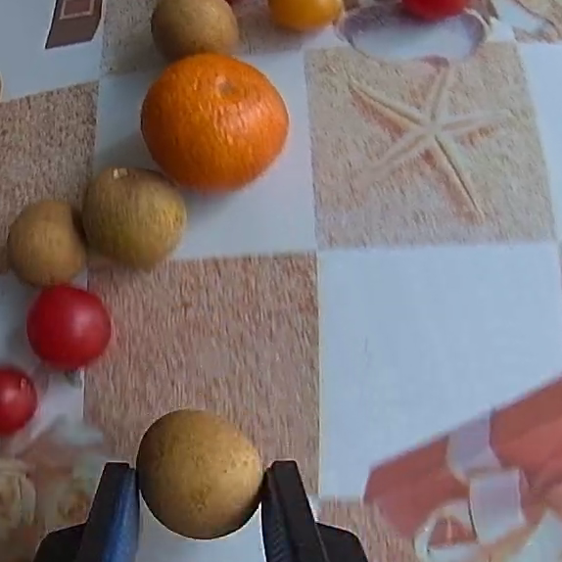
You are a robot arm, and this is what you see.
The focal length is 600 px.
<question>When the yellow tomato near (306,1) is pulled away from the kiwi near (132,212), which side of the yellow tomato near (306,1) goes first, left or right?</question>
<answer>right</answer>
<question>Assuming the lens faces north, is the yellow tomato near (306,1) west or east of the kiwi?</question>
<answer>east</answer>
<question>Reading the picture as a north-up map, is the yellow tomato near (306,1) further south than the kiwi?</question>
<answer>no</answer>
